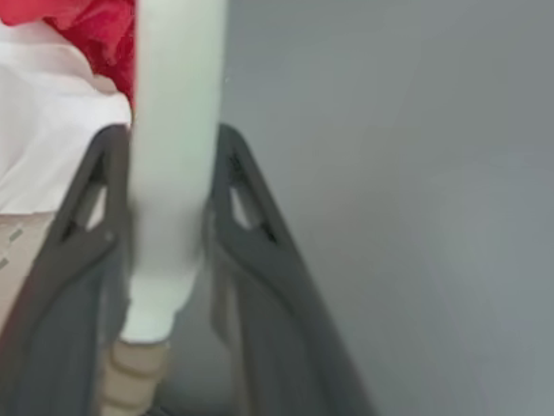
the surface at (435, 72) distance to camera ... 38.6 cm
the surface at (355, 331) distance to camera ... 45.8 cm
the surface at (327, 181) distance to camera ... 41.5 cm
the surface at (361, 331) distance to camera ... 45.8 cm
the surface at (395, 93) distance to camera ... 39.1 cm
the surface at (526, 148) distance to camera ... 40.3 cm
